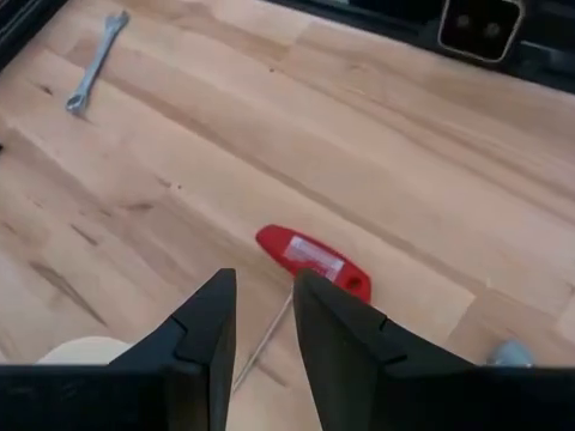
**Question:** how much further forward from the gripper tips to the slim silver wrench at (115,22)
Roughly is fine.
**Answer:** 35 cm in the pointing direction.

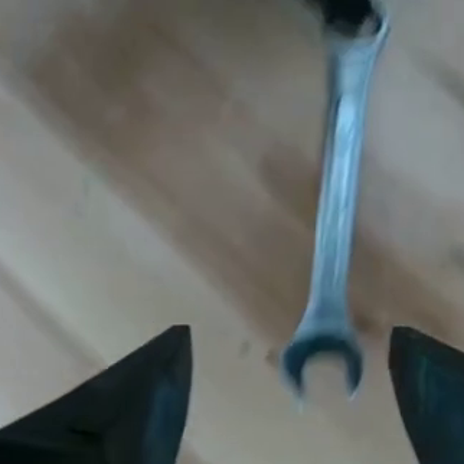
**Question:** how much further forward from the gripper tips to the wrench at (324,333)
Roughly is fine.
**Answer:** 5 cm in the pointing direction.

